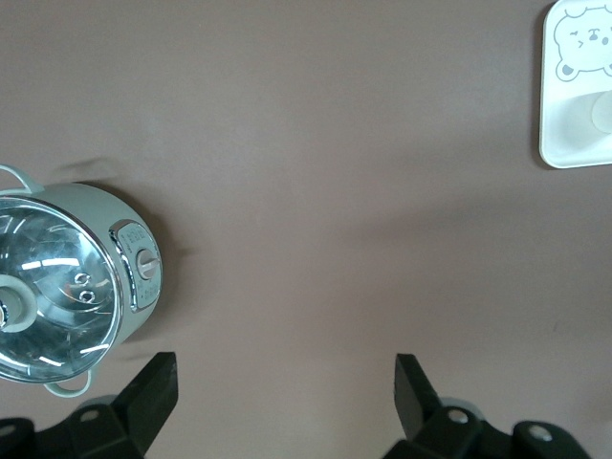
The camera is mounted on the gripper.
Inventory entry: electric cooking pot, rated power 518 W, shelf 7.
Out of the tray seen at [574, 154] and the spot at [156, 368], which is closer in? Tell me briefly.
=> Going with the spot at [156, 368].
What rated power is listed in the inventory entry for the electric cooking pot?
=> 518 W
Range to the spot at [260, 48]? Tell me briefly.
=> 50.6 cm from the camera.
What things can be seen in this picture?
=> A pale green electric pot with a clear lid, a white item with a bear face drawn on it, and two black gripper fingers are on or above a plain greyish surface.
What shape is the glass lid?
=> round
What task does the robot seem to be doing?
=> Unclear, perhaps handling a cooking pot
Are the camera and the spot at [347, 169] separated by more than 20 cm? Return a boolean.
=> True
